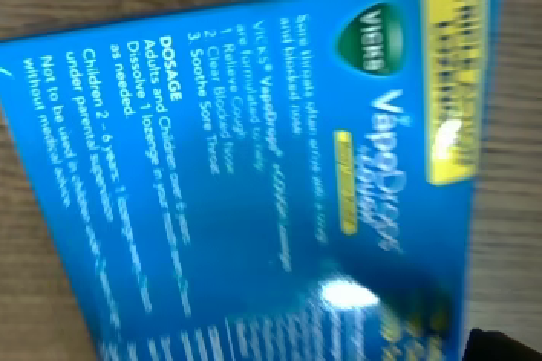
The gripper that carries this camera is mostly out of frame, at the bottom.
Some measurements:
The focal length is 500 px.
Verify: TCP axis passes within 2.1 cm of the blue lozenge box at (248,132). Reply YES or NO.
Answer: NO
